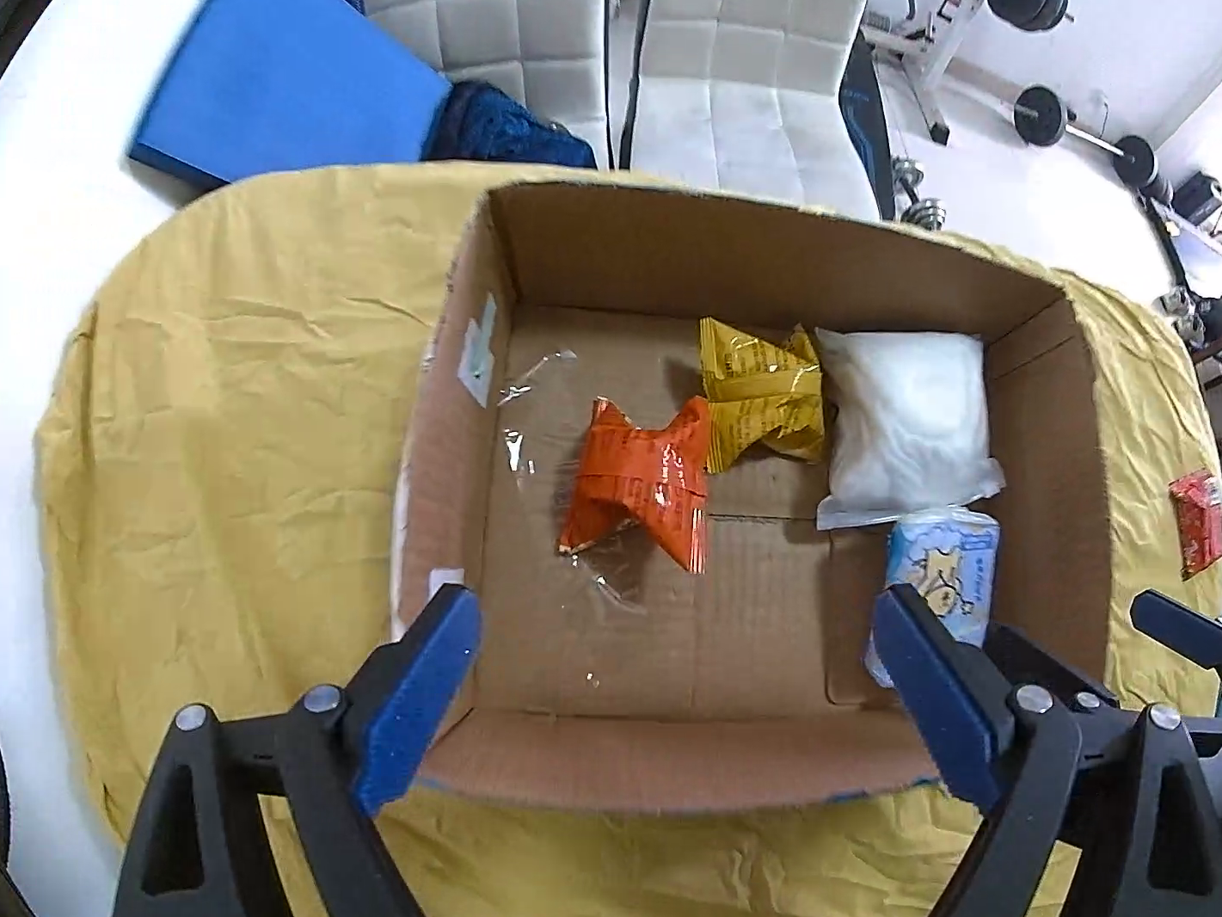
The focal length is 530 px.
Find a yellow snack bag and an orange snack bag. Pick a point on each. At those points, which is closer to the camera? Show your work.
Yellow snack bag: pixel (761, 390), depth ~ 26.9 cm
Orange snack bag: pixel (640, 487), depth ~ 23.5 cm
Comparison: 23.5 < 26.9
Answer: orange snack bag
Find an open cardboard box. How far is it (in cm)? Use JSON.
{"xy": [1047, 386], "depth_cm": 26.0}
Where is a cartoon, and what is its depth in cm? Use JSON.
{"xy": [943, 563], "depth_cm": 24.7}
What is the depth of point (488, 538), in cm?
27.0
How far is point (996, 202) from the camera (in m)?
1.408
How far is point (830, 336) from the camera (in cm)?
29.2
